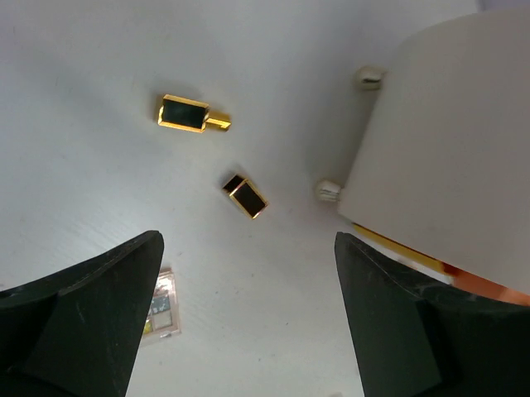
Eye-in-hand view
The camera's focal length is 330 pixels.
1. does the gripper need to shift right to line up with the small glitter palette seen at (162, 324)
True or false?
false
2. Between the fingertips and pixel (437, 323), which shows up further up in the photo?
In the photo, the fingertips appear further up.
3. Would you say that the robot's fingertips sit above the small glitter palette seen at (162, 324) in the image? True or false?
True.
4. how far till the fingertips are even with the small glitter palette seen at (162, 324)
The approach-axis offset between the TCP and the small glitter palette seen at (162, 324) is 0.027 m.
